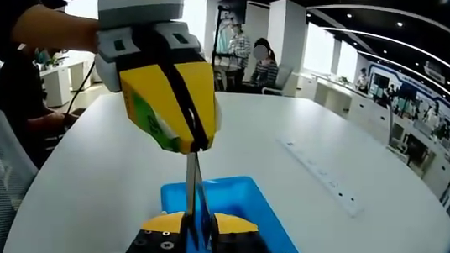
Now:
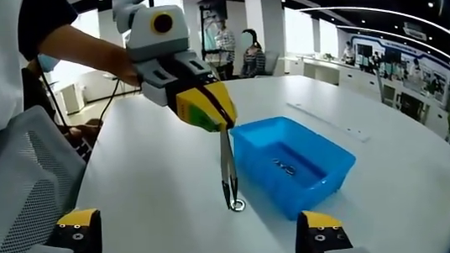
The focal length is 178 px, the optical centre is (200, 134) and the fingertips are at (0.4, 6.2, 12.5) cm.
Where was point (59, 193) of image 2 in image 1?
[12, 195]
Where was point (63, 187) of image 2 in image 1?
[14, 190]
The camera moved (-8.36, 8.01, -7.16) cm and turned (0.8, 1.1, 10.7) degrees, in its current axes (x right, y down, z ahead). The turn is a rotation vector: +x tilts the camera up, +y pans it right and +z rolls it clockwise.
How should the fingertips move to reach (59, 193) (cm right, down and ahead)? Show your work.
Same point in image 1: (12, 195)
Lens distortion: too large to triangulate
Estimated depth: about 20.7 cm
Right of the camera: about -22.9 cm
Down from the camera: about 9.6 cm
Offset = (right, down, depth) - fingertips = (-22.9, 9.6, 20.7) - (0.4, 6.2, 12.5) = (-23.3, 3.4, 8.2) cm
Between the fingers? no
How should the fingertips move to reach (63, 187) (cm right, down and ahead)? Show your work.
Same point in image 1: (14, 190)
Lens distortion: too large to triangulate
Estimated depth: about 22.4 cm
Right of the camera: about -23.3 cm
Down from the camera: about 9.0 cm
Offset = (right, down, depth) - fingertips = (-23.3, 9.0, 22.4) - (0.4, 6.2, 12.5) = (-23.7, 2.8, 9.9) cm
Between the fingers? no
